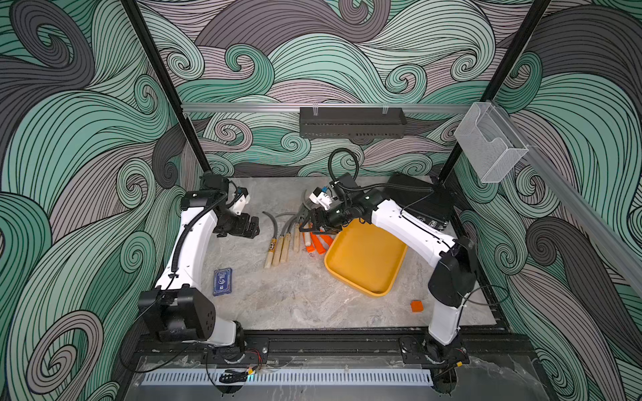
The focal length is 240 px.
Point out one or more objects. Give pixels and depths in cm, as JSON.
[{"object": "blue playing card box", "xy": [223, 277], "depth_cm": 88.4}]
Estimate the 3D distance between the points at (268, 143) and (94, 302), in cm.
80.6
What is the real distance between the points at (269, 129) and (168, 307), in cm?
80.2
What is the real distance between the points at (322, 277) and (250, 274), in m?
0.270
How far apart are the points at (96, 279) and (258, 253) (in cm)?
48.2
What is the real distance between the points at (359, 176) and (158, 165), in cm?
88.4
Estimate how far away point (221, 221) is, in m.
0.633
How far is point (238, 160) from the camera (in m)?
1.192
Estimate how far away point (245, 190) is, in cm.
75.8
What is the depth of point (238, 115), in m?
1.015
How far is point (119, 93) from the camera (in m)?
0.698
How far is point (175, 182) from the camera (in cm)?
98.0
